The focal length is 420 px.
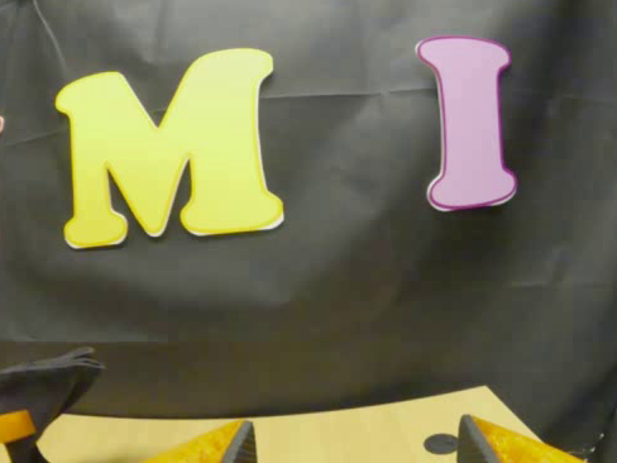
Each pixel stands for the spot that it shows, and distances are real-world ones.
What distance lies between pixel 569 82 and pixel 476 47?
0.199m

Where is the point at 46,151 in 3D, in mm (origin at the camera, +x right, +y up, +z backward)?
(-472, 170, -614)

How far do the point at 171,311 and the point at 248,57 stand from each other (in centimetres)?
48.9

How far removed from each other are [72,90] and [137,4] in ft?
0.680

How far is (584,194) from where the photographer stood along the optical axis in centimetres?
63.5

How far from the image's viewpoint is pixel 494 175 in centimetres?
62.2

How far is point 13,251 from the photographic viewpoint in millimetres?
628

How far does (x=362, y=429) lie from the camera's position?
0.626 meters

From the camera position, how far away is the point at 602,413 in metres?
0.718

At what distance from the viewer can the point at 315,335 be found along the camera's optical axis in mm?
676

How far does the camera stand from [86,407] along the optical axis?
2.248 ft

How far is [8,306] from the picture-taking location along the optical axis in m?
0.638

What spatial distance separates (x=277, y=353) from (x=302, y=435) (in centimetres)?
17.3

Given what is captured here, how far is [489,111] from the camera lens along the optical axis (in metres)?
0.603

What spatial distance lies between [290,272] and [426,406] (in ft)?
1.237

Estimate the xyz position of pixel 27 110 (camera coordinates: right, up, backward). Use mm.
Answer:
(-529, 263, -602)

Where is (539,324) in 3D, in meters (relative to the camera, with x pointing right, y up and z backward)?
(0.440, -0.198, -0.677)

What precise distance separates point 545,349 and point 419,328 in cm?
28.8
